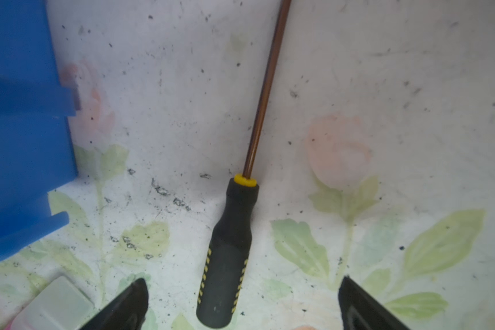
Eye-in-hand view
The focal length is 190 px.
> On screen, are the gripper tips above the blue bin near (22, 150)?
no
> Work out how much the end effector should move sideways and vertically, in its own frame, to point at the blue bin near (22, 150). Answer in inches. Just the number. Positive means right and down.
-4.6, -2.1
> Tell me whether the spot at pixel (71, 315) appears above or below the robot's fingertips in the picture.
below
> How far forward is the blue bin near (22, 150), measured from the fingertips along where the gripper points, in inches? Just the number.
1.3
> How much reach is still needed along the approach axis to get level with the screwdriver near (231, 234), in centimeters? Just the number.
2.3
